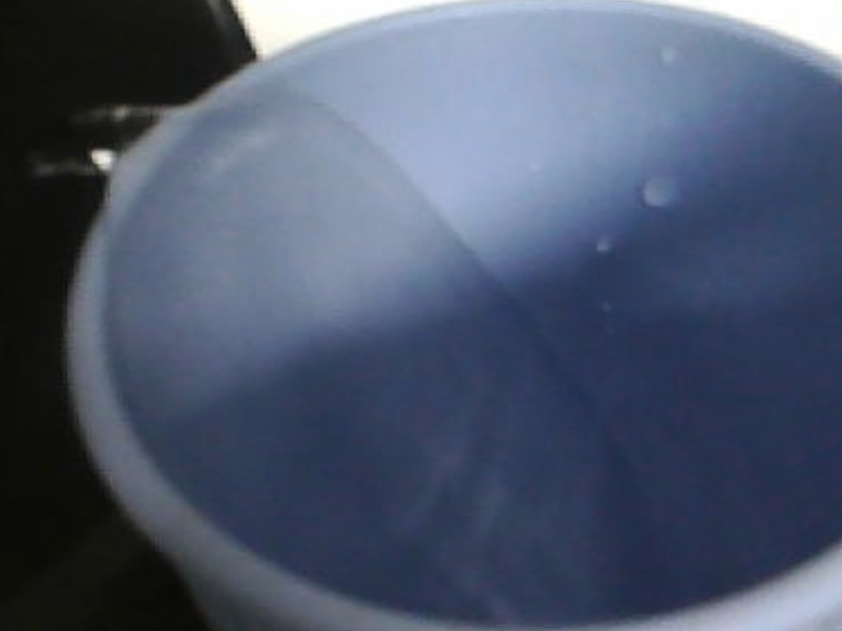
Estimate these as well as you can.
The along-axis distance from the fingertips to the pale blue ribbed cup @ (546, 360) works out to 32mm.
